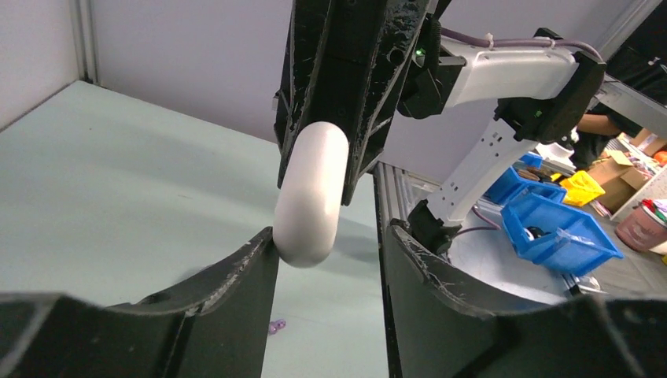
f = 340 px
[request] Can you tell how far the smooth white pebble-shaped charging case at (311, 190) is from the camera? A rough figure will do.
[reply] ~12 cm.
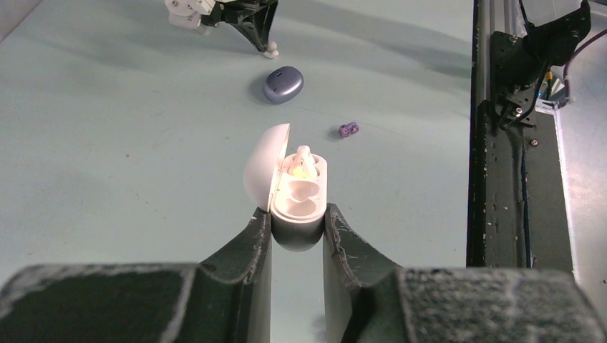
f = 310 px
[request] Can you tell how far the white charging case at (289, 196) is from the camera? A rough figure will do.
[reply] ~13 cm.
